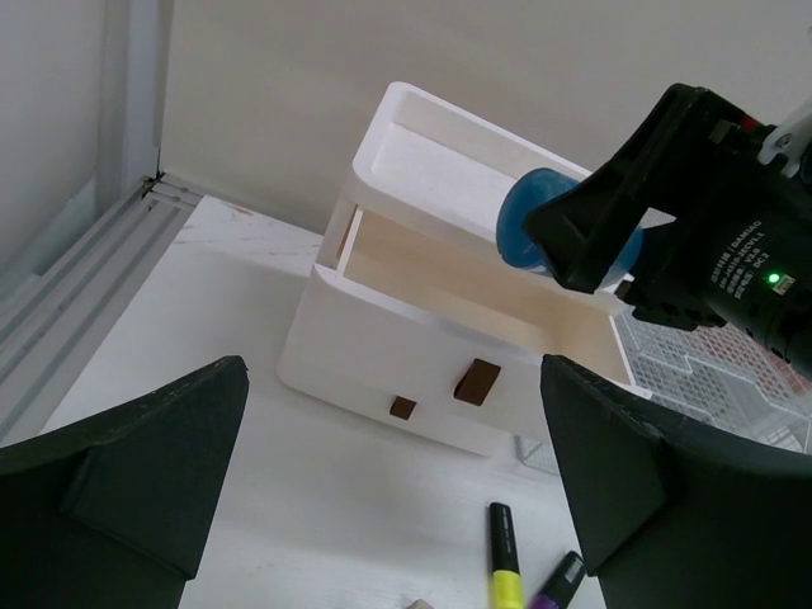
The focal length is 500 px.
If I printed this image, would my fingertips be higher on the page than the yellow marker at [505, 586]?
yes
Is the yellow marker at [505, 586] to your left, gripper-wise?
no
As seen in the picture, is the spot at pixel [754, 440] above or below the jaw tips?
below
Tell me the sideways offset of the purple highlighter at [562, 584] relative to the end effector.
right: 15.4 cm
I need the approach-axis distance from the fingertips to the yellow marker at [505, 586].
0.7 cm
